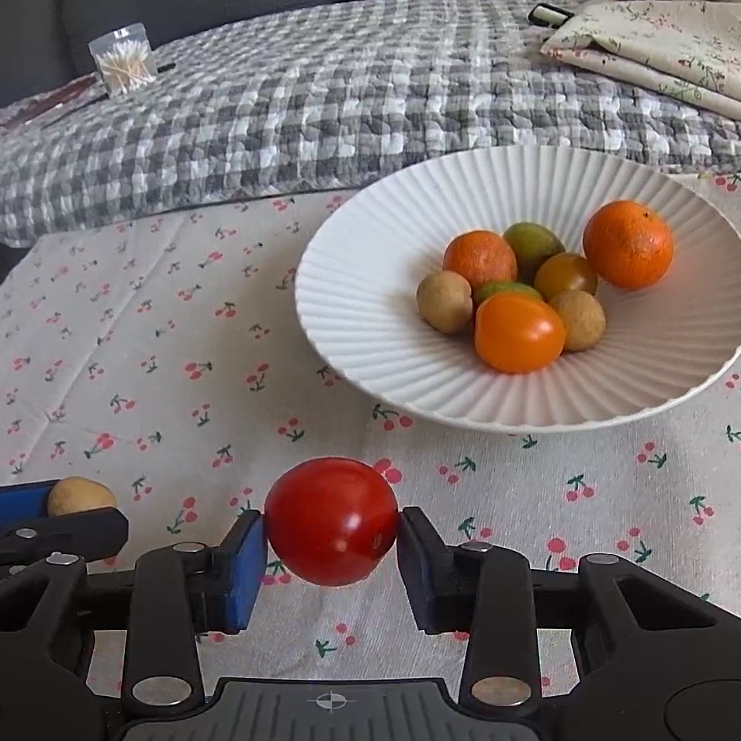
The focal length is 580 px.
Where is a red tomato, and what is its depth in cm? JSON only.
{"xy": [330, 517], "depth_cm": 12.8}
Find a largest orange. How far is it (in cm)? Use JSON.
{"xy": [627, 240], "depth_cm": 22.3}
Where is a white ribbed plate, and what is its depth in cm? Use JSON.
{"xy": [674, 334], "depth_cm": 21.2}
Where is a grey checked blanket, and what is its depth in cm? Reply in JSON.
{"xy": [334, 96], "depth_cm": 40.4}
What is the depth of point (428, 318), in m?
0.257
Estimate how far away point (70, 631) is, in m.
0.074
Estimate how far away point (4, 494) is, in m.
0.190
